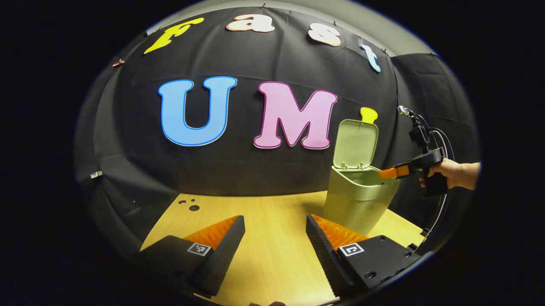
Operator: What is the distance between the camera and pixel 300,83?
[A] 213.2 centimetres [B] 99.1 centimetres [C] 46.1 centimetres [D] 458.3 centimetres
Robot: [C]
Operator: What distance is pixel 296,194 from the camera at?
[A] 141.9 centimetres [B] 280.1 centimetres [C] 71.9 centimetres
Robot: [C]
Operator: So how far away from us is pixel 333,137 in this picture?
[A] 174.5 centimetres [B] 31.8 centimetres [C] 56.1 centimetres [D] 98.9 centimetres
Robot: [C]
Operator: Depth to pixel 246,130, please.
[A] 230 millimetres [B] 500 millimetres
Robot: [B]
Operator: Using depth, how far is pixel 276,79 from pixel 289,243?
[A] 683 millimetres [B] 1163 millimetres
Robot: [A]
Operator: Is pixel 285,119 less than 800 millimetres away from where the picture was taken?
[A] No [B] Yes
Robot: [B]
